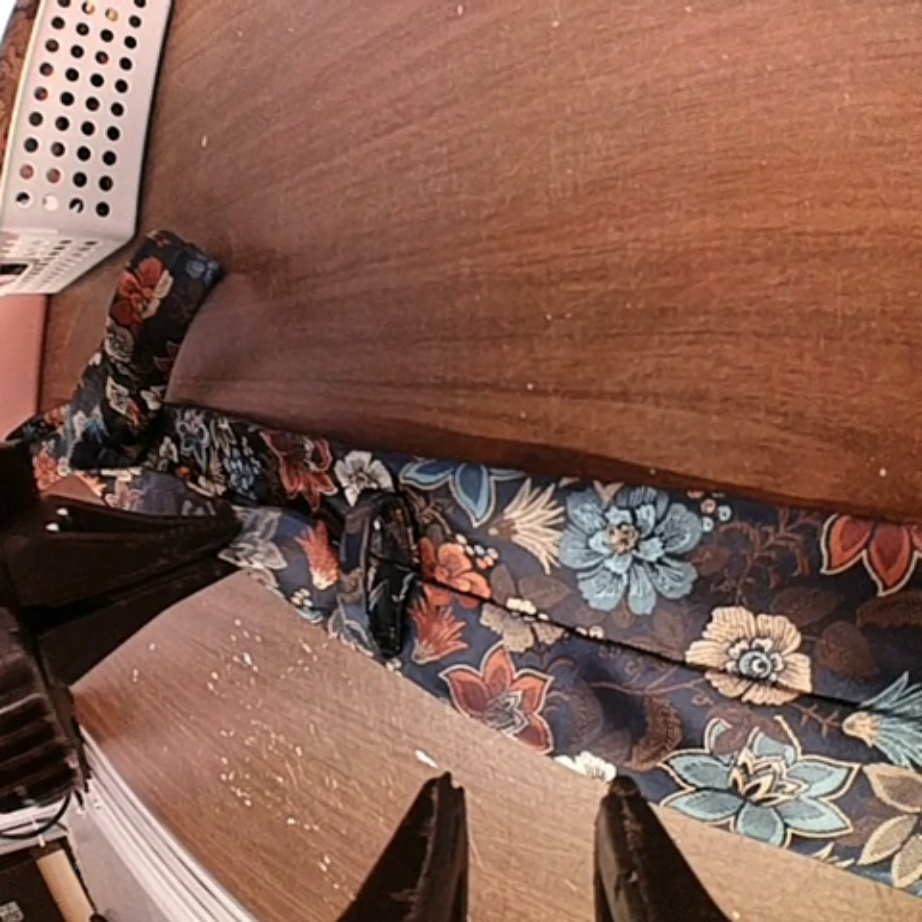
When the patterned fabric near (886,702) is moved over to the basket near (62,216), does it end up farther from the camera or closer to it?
farther
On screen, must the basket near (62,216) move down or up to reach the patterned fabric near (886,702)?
down
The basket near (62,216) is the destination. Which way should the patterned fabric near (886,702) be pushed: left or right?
left
